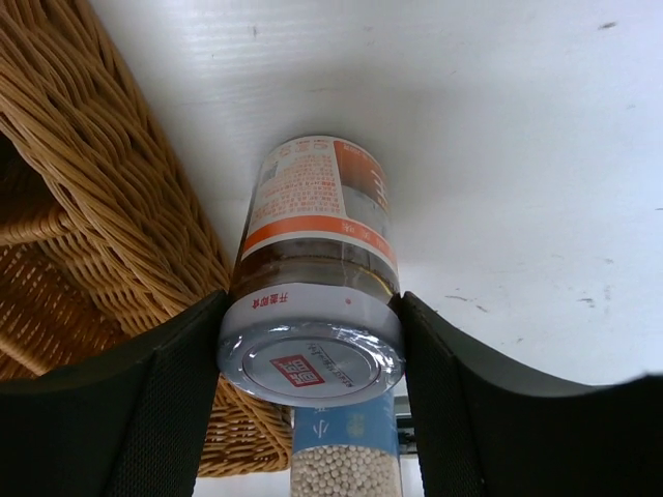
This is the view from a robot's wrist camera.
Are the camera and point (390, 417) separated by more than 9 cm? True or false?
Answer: True
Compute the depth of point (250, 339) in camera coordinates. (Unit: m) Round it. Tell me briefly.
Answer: The camera is separated from point (250, 339) by 0.12 m.
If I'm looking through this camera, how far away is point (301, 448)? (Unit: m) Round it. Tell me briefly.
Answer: Point (301, 448) is at a depth of 0.21 m.
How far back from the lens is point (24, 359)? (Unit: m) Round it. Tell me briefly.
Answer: From the viewpoint of this photo, point (24, 359) is 0.20 m away.
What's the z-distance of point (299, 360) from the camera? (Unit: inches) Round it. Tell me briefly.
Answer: The range from the camera to point (299, 360) is 5 in.
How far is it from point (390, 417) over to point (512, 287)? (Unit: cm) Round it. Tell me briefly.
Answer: Measured in 3D, the distance from point (390, 417) to point (512, 287) is 11 cm.
